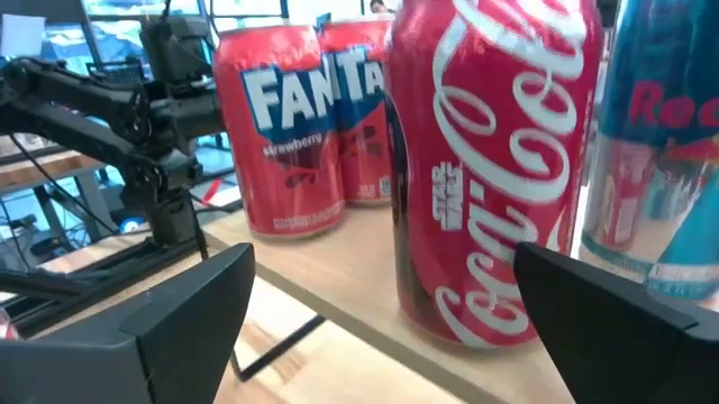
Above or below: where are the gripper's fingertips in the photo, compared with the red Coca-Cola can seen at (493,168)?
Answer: In the photo, the gripper's fingertips are below the red Coca-Cola can seen at (493,168).
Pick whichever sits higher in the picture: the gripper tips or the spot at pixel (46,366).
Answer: The gripper tips are higher in the picture.
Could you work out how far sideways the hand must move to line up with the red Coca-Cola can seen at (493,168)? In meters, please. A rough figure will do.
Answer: For the red Coca-Cola can seen at (493,168): 0.03m to the right.
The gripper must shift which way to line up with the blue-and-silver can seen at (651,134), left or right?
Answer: I'd say right.
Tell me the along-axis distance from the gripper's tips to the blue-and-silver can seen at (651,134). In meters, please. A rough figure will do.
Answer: 0.03m.
